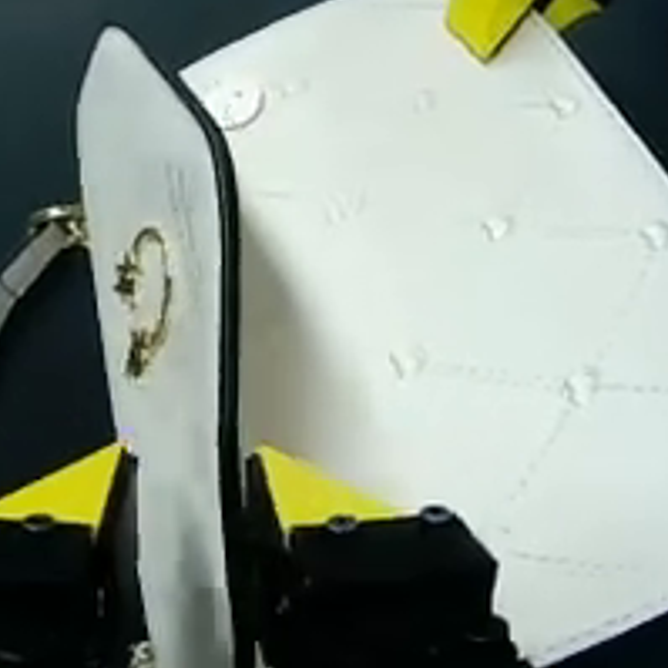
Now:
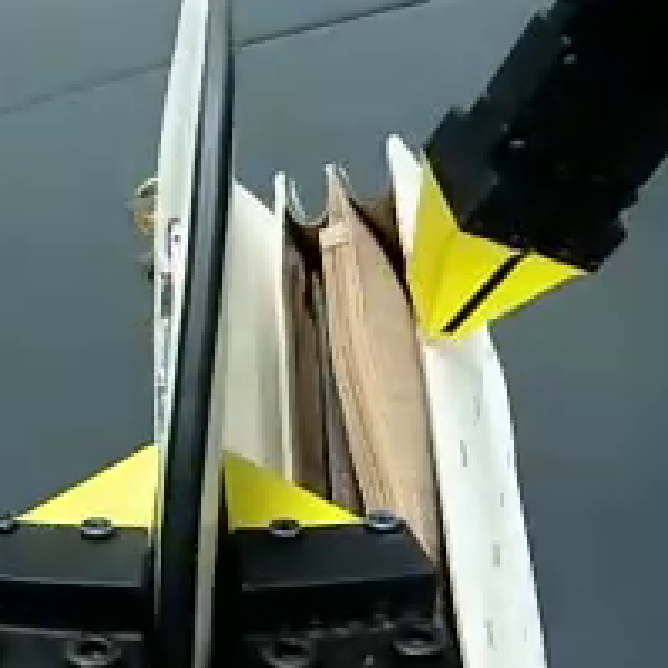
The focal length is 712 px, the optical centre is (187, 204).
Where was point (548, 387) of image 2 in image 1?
hidden
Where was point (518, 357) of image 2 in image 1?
hidden
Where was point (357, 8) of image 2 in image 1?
out of view
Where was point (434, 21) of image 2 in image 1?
out of view
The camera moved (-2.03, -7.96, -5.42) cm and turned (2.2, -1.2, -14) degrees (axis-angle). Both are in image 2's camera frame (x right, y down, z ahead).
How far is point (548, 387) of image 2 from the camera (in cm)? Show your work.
Same point in image 1: hidden, so can't triangulate
Depth by eye ≈ 28.7 cm
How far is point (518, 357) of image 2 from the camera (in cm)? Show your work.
Same point in image 1: hidden, so can't triangulate
Depth by eye ≈ 30.1 cm
